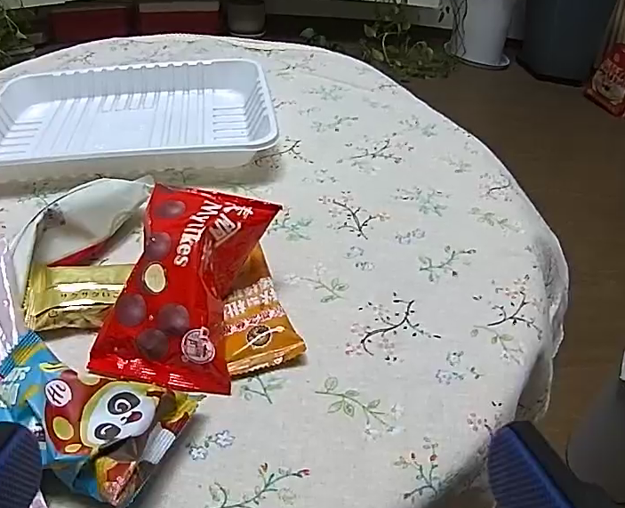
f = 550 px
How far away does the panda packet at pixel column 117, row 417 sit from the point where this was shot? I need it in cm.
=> 21.7
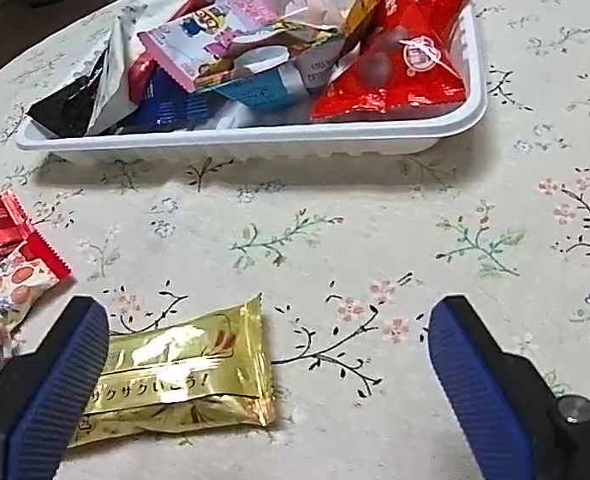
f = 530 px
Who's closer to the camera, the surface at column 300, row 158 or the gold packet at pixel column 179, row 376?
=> gold packet at pixel column 179, row 376
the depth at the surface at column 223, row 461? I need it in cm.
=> 17.4
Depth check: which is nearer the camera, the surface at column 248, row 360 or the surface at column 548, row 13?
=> surface at column 248, row 360
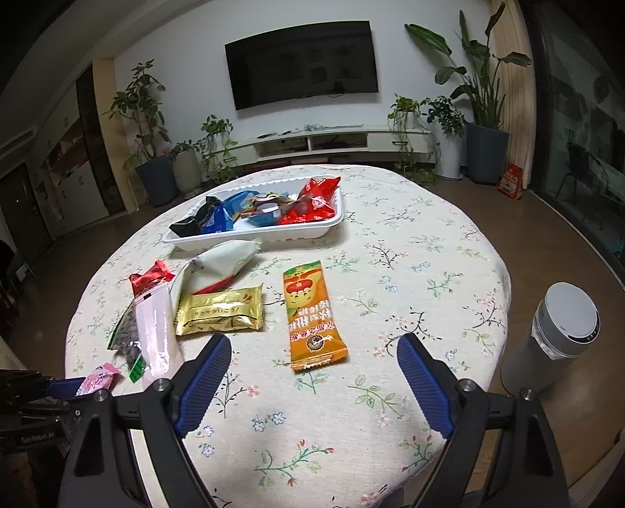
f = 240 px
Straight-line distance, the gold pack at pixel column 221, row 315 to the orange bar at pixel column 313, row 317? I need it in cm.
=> 8.5
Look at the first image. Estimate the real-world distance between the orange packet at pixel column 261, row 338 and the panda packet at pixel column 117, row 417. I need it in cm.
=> 10.0
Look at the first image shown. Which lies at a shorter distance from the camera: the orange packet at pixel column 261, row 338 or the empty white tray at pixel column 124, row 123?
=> orange packet
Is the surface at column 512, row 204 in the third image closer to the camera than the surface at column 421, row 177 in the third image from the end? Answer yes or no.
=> no
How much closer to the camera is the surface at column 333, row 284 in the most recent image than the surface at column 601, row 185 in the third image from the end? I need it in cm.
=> 137.9
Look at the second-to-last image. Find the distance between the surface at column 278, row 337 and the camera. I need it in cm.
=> 20.5
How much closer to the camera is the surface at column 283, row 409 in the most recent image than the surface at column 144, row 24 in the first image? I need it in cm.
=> 199.8
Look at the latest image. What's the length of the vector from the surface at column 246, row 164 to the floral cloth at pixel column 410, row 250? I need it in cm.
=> 213.8
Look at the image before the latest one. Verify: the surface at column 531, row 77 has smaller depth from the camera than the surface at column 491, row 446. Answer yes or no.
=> no
